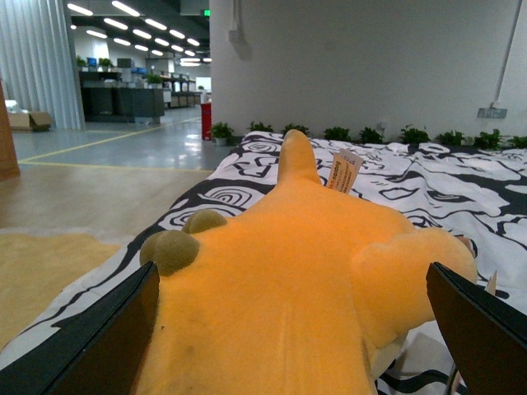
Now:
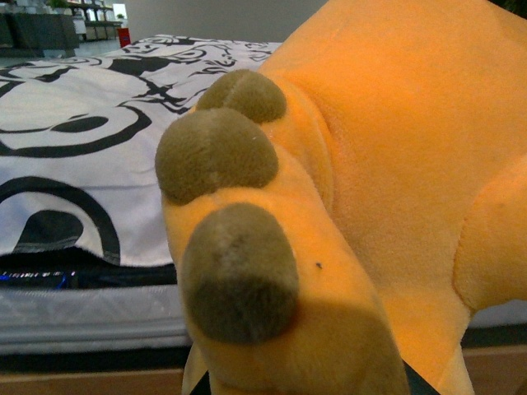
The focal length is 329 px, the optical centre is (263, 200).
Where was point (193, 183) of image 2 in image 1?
moved
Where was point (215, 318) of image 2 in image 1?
on the gripper
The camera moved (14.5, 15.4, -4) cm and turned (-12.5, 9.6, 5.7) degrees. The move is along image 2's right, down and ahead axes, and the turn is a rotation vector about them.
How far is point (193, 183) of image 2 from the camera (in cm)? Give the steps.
Same point in image 1: it moved, so can't triangulate
Estimated depth ~ 6.5 cm
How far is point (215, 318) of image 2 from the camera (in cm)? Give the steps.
Same point in image 1: it moves with the camera, so can't triangulate
Estimated depth ~ 5.8 cm
